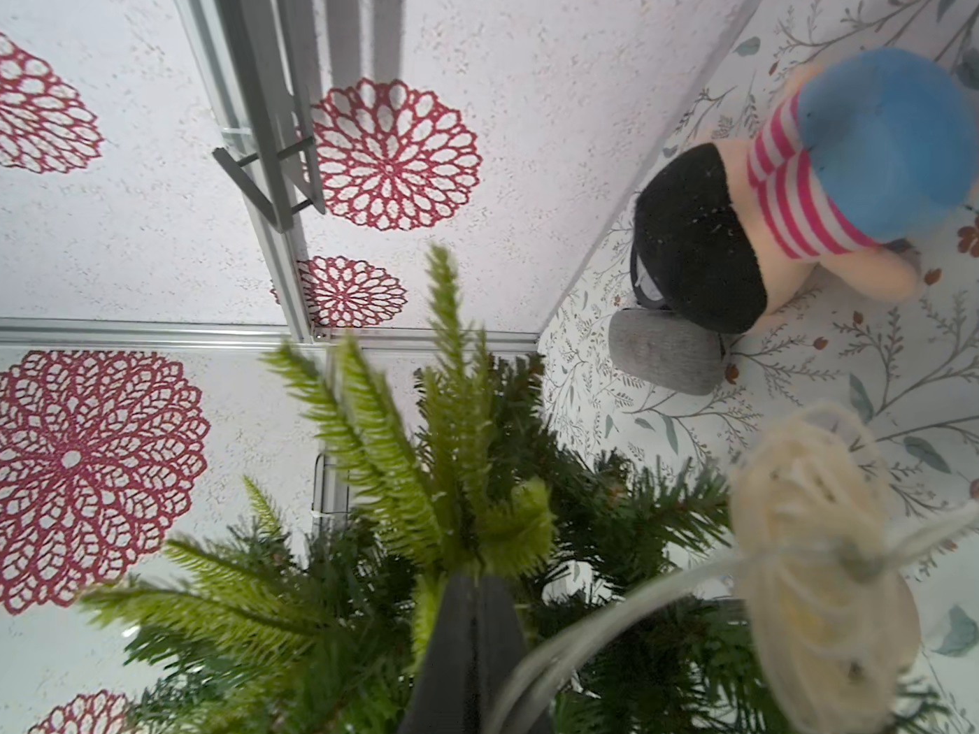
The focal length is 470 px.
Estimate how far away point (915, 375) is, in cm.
24.4
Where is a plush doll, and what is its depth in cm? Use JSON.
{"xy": [870, 152], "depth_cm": 20.4}
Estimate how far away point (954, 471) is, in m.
0.226
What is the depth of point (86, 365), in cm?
77.5
